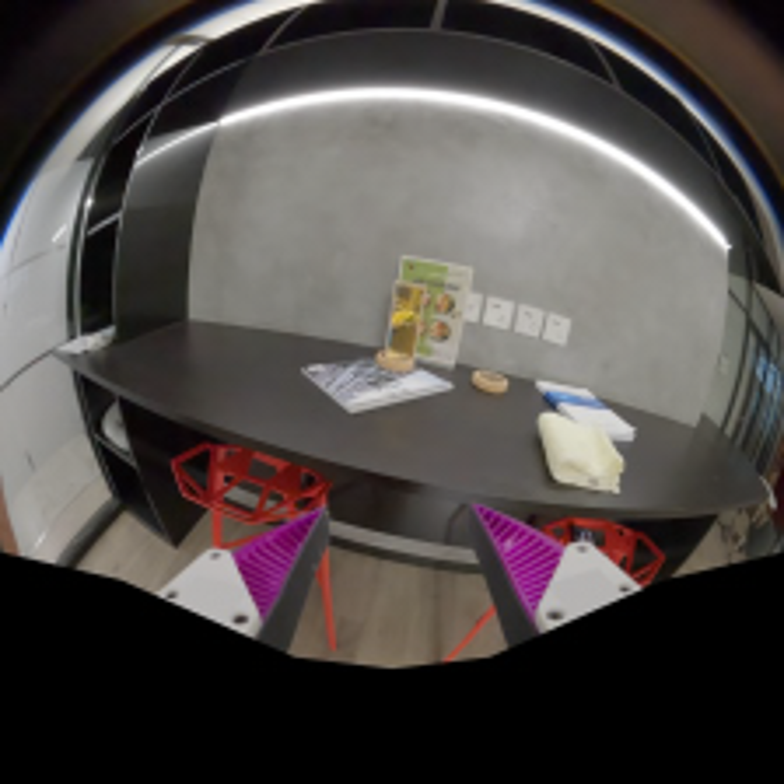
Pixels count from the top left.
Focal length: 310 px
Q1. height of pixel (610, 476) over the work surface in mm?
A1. 19 mm

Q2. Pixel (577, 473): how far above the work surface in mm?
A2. 16 mm

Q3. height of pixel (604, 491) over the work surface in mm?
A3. 0 mm

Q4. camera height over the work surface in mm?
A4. 283 mm

